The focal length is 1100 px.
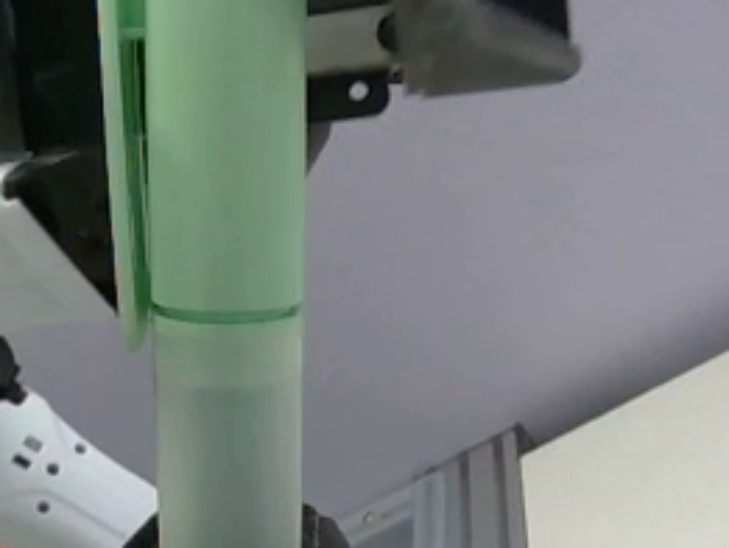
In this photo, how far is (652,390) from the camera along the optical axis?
2.473ft

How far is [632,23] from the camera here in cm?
65.9

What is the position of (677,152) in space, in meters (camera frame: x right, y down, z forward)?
(0.190, -0.072, 0.699)

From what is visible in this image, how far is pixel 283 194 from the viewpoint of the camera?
9.9 centimetres

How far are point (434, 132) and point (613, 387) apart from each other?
23.3 cm

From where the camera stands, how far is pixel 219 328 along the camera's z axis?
9.9 cm

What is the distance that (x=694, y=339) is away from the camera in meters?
0.765

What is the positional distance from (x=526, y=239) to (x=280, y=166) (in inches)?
25.42

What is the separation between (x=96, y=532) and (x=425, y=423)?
0.373m

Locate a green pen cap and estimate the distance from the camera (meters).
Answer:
[216, 74], 0.094 meters

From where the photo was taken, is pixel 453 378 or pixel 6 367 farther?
pixel 453 378

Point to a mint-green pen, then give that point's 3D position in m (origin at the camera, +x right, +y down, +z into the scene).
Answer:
(224, 490), at (-0.013, 0.021, 0.103)

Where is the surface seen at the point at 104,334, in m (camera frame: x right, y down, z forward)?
(-0.192, 0.044, 0.799)

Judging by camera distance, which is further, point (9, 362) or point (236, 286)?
point (9, 362)

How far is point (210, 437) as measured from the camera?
0.333 ft

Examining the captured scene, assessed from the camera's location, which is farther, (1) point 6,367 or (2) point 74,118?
(1) point 6,367

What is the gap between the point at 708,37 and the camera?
0.663 metres

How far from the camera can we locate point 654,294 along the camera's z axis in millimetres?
751
